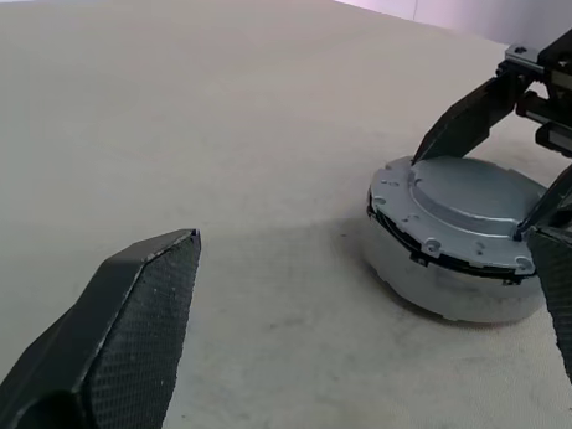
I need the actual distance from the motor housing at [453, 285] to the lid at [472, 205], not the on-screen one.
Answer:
Around 3.6 centimeters
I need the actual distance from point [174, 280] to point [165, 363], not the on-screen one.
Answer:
Around 1.4 centimeters
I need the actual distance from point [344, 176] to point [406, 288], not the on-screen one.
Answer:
Around 10.6 centimeters
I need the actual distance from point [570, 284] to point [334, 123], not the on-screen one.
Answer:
Around 28.7 centimeters
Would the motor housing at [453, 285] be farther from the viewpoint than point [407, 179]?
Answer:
No
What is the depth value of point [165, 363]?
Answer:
Around 8.4 centimeters
